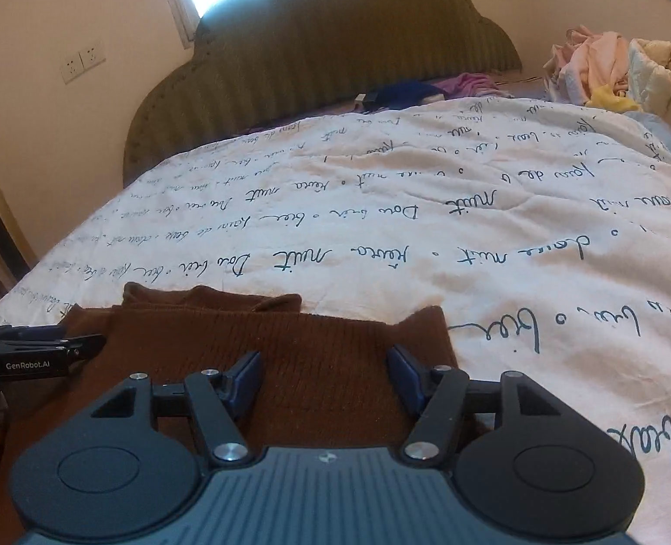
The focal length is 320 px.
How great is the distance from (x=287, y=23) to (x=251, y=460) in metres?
1.29

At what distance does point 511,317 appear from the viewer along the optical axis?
0.14 m

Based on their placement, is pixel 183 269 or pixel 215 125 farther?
pixel 215 125

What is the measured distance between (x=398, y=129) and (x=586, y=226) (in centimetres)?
29.7

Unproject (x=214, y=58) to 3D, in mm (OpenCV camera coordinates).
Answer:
(-406, -732, 878)

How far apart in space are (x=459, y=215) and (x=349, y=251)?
9.0cm

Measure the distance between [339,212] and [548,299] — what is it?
191 mm

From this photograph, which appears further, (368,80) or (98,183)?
(368,80)

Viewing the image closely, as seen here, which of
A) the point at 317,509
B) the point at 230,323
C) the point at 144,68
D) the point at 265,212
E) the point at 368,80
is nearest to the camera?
the point at 317,509

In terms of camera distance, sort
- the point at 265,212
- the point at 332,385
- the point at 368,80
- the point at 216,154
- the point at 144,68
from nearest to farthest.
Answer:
the point at 332,385 < the point at 265,212 < the point at 216,154 < the point at 144,68 < the point at 368,80

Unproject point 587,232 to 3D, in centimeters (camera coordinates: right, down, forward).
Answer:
(16.0, -2.7, 16.0)

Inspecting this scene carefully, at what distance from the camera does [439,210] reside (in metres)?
0.25

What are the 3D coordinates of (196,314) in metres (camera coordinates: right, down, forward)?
(-0.074, 0.022, 0.162)

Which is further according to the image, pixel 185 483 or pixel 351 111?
pixel 351 111

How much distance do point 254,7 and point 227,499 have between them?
1293 mm

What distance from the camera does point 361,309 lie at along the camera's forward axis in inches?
7.10

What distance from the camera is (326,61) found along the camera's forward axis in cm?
104.8

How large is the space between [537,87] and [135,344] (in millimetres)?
1368

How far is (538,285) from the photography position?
0.15m

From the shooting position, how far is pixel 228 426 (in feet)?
0.21

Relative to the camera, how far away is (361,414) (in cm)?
10.9

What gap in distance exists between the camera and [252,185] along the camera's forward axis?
0.39 meters

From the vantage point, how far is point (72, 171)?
2.640ft
